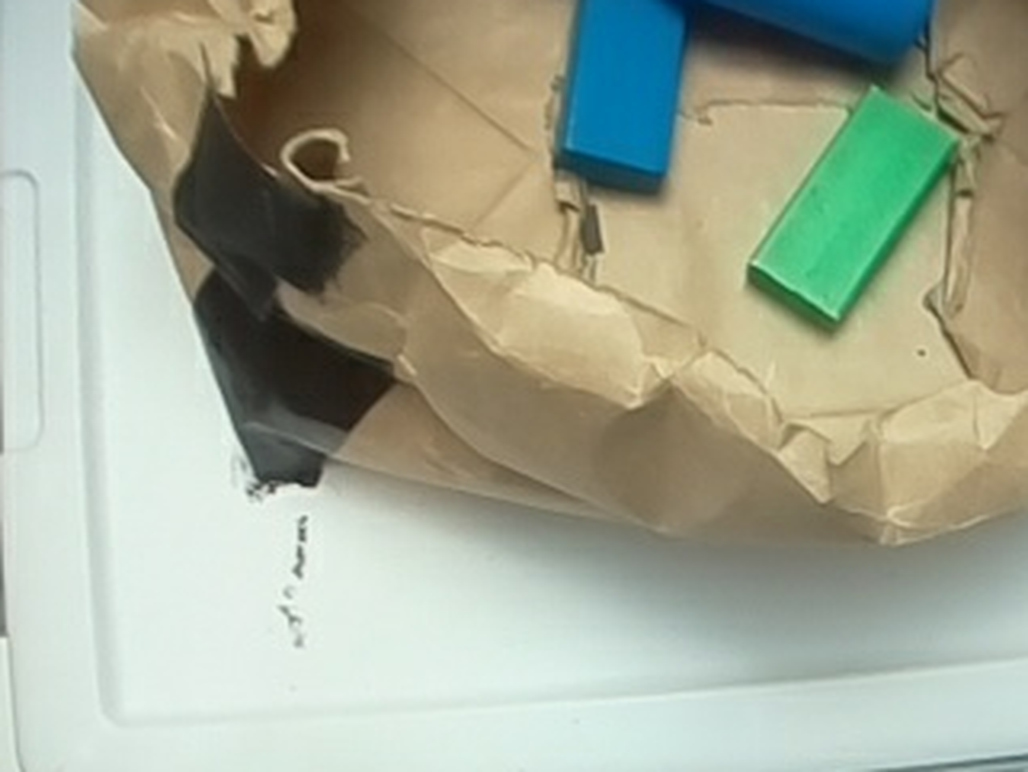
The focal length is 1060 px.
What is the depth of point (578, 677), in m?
0.282
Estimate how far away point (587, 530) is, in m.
0.285
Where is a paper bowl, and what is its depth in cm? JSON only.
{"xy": [622, 386], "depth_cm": 18.3}
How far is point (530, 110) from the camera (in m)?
0.301
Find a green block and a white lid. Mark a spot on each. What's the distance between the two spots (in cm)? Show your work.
Green block: at (859, 206), depth ≈ 28.7 cm
White lid: at (715, 610), depth ≈ 28.3 cm
Difference across the image ≈ 11.7 cm
Depth difference = 28.7 - 28.3 = 0.4 cm
Total distance = √(difference across the image² + depth difference²) = √(11.7² + 0.4²) = 11.7 cm
